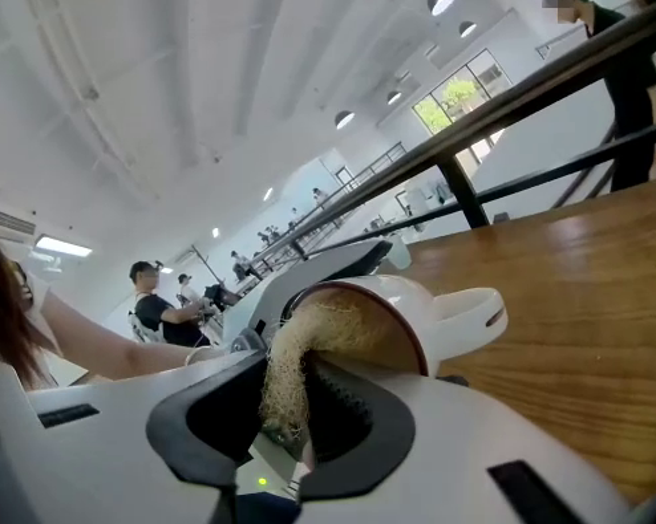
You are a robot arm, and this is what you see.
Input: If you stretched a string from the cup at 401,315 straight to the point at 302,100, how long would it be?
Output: about 5.22 meters
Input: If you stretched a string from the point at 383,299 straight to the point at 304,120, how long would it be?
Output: about 5.46 meters
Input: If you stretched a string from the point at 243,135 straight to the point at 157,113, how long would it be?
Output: about 2.01 meters
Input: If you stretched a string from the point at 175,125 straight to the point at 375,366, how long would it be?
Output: about 3.86 meters
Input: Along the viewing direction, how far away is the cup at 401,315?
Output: about 0.08 meters
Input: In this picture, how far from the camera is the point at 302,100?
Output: about 3.74 meters
